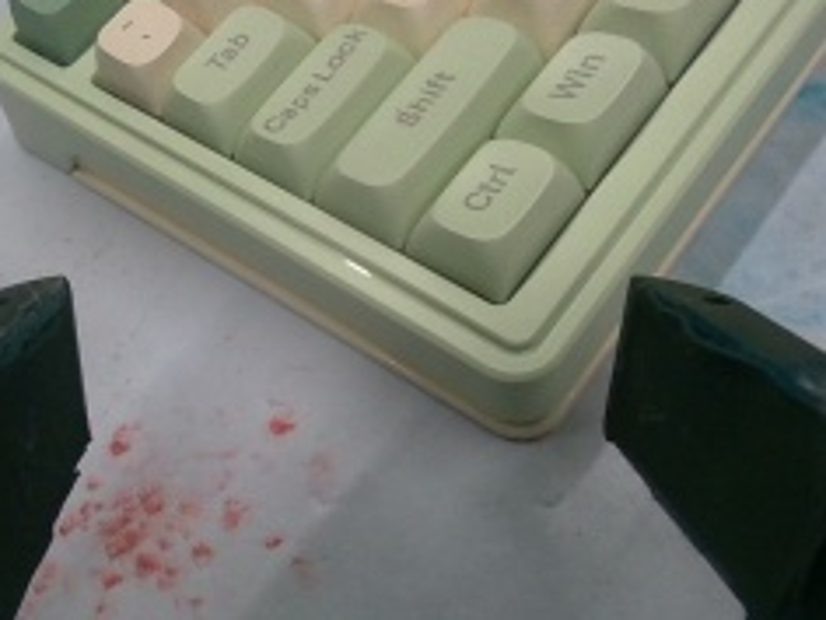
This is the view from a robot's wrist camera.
Prompt: For moving the keyboard seen at (439, 138) to the Ctrl key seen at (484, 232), state the direction in the image: up or down.
Response: down

Prompt: Is the Ctrl key thinner than 1.1 centimeters across? Reply YES or NO.
Response: NO

